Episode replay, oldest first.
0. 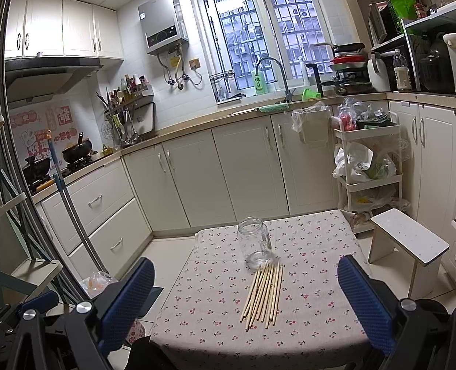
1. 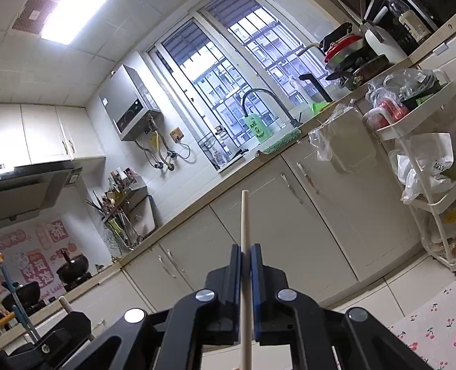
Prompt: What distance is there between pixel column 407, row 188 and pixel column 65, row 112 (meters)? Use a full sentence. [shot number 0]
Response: The Euclidean distance from pixel column 407, row 188 to pixel column 65, row 112 measures 2.65 m.

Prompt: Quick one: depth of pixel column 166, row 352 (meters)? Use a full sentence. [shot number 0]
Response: The camera is separated from pixel column 166, row 352 by 0.39 m.

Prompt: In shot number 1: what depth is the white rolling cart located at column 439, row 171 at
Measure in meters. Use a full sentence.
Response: Measured from the camera, the white rolling cart located at column 439, row 171 is 0.44 m away.

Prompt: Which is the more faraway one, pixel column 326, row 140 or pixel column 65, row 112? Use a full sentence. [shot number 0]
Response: Of pixel column 326, row 140 and pixel column 65, row 112, the one sitting further away is pixel column 65, row 112.

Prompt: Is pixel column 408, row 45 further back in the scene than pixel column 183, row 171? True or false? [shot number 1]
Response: False.

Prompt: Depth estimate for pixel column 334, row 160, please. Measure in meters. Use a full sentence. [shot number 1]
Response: The z-distance from the camera to pixel column 334, row 160 is 0.72 m.

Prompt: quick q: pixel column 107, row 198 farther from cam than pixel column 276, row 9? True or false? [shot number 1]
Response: True.

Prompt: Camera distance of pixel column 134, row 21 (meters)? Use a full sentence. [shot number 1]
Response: The range from the camera to pixel column 134, row 21 is 1.37 m.

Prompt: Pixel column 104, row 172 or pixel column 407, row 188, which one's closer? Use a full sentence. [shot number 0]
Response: Measured from the camera, the closer of pixel column 407, row 188 and pixel column 104, row 172 is pixel column 407, row 188.

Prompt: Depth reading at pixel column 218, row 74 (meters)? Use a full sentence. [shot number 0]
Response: The camera is separated from pixel column 218, row 74 by 1.78 m.

